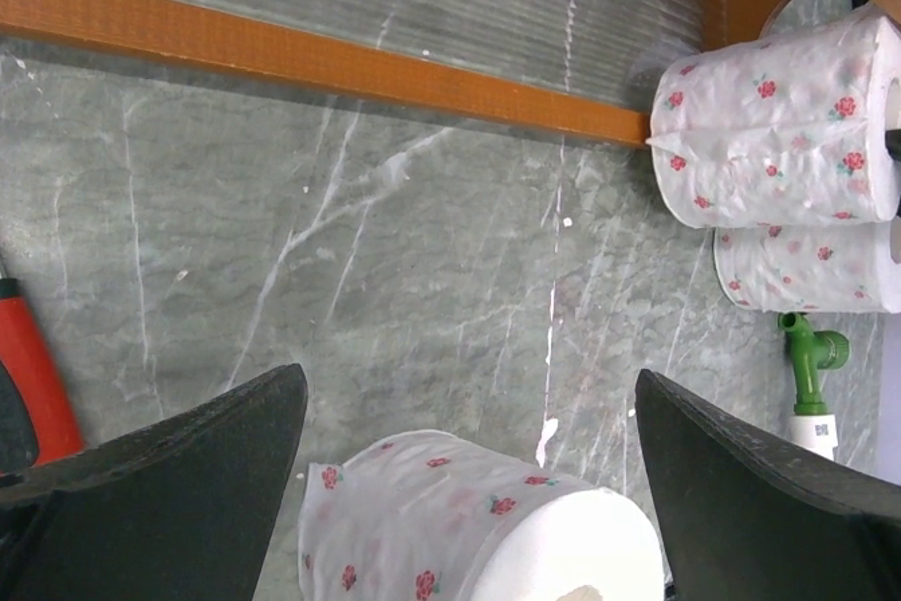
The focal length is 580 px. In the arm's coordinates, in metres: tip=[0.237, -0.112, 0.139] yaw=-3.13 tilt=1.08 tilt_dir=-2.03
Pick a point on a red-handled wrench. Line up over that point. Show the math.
Red-handled wrench: at (2, 425)
Where the gripper would land: (281, 355)
Offset right in the image ~ -0.092 m
Offset up in the image ~ -0.019 m
Image right, in the arm's axes = (cos(yaw), sin(yaw)) = (cos(-3.13), sin(-3.13)) = (-1.000, -0.012)
Image up, in the arm's axes = (-sin(yaw), cos(yaw)) = (0.012, -1.000)
Move = offset right * image right + offset up * image up = -0.092 * (-1.000, -0.012) + (-0.019) * (0.012, -1.000) = (0.092, 0.020) m
Goal = tip + move = (0.237, -0.112) + (0.092, 0.020) = (0.329, -0.092) m
Distance to move = sqrt(0.092**2 + 0.020**2) = 0.094 m
Lined up already (within 0.02 m)? 0.094 >= 0.02, so no
